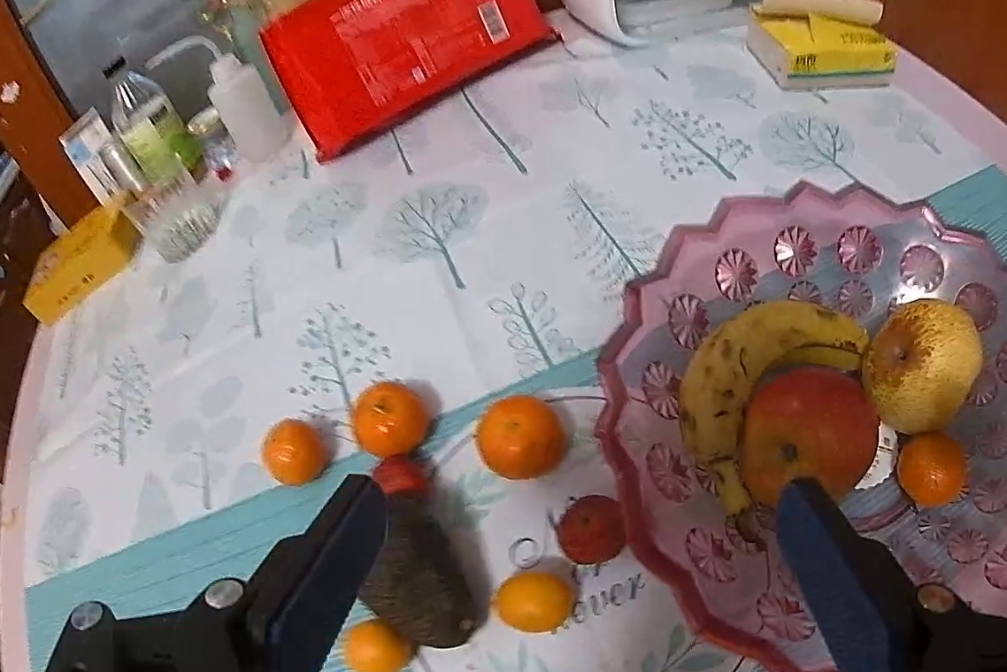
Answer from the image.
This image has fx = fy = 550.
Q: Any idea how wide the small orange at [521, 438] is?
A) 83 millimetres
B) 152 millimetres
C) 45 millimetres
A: C)
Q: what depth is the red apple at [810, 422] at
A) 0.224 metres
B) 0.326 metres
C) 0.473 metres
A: A)
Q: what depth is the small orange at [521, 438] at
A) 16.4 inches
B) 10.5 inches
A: B)
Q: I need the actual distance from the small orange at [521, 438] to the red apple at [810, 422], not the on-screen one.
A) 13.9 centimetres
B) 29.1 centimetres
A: A)
